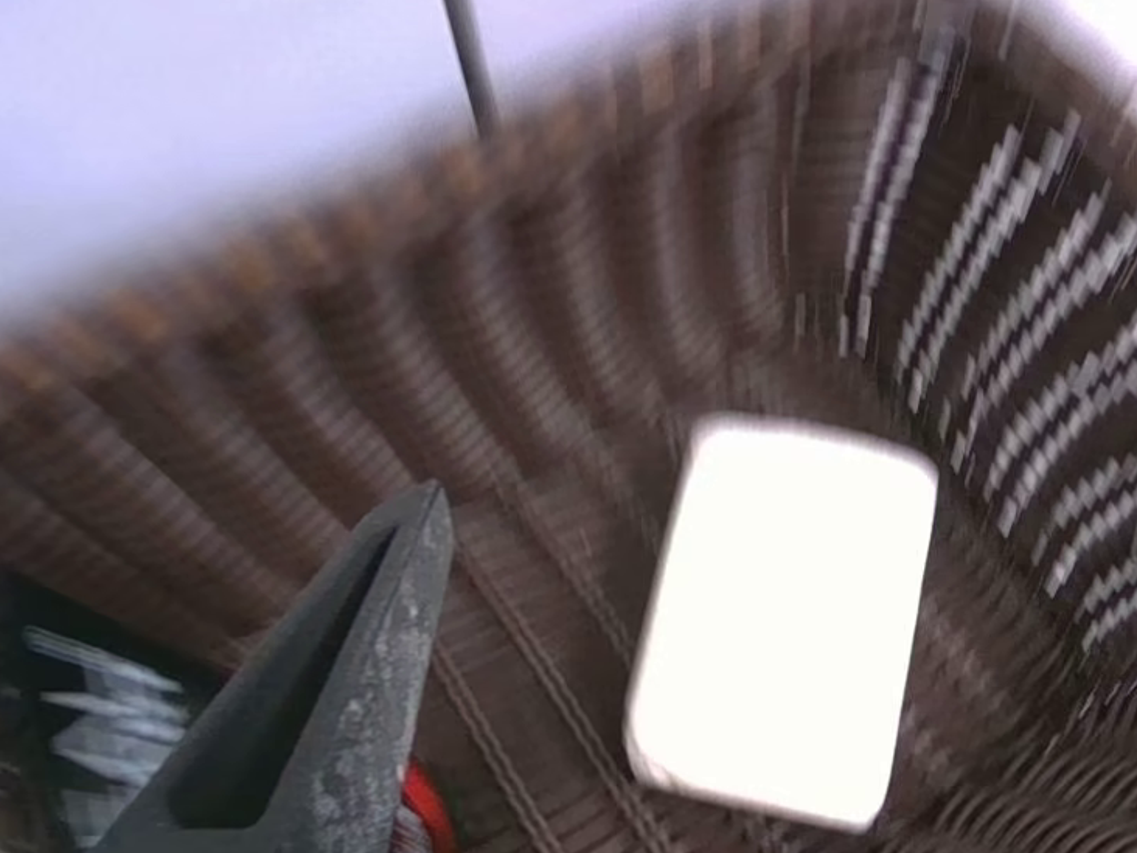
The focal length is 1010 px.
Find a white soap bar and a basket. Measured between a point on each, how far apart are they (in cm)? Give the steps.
White soap bar: at (788, 586), depth ≈ 23.0 cm
Basket: at (844, 226), depth ≈ 24.7 cm
Gap in the image plane ≈ 9.0 cm
Depth gap = 24.7 - 23.0 = 1.7 cm
Distance = sqrt(gap in the image plane^2 + depth gap^2) = sqrt(9.0^2 + 1.7^2) = 9.2 cm
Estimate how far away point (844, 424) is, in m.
0.278
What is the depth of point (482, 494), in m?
0.263
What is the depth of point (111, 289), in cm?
17.3
